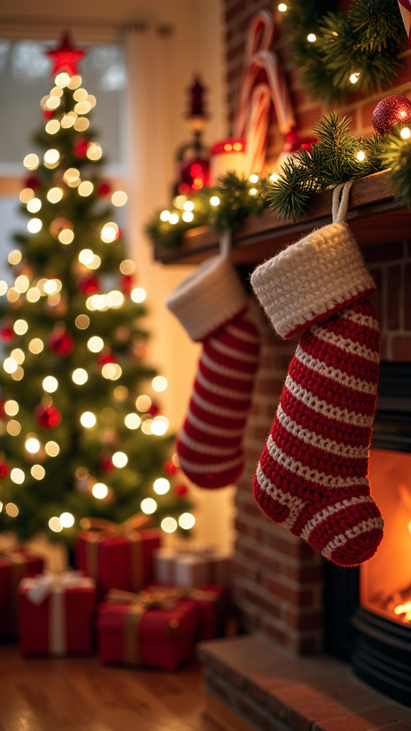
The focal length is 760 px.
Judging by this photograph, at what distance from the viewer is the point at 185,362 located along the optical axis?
3553 mm

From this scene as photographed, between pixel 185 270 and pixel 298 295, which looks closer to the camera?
pixel 298 295

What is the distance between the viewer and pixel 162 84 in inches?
136

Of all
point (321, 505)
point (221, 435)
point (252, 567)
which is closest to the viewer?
point (321, 505)

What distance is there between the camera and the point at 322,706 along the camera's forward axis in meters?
1.73

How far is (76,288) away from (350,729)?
187cm

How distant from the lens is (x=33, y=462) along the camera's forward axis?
2.88m

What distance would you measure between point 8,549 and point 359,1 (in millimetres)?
2137

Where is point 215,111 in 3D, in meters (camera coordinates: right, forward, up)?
(0.05, 3.36, 1.12)

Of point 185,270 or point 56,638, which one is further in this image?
point 185,270

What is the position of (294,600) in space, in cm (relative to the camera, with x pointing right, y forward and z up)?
(24, 209, -64)

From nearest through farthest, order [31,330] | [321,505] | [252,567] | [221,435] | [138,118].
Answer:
[321,505]
[221,435]
[252,567]
[31,330]
[138,118]

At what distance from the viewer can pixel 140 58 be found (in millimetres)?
3404

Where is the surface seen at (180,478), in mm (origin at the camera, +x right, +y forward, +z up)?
(-104, 3133, -464)

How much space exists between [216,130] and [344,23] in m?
1.87

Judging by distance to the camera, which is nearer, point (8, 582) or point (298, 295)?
point (298, 295)

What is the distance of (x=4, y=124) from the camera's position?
3.39 meters

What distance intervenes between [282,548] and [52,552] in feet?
5.03

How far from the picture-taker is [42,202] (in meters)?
2.89

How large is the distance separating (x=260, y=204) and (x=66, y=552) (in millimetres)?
1680

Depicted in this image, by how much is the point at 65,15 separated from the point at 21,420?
1.82 meters

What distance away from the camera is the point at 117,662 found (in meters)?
2.33

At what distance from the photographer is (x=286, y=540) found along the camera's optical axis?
213 centimetres
